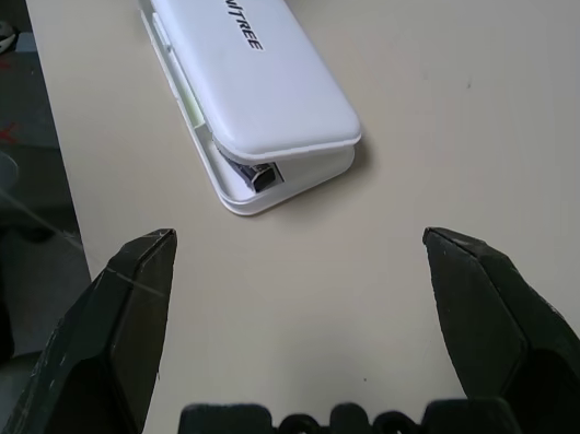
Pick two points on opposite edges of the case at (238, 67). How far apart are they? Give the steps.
Real size ≈ 9.4 cm
Opposite edges: (174, 95), (307, 37)
Size in the image = √((307 - 174)² + (95 - 37)²) = 145 px
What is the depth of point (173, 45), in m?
0.240
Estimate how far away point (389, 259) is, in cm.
23.7
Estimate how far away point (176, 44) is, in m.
0.236
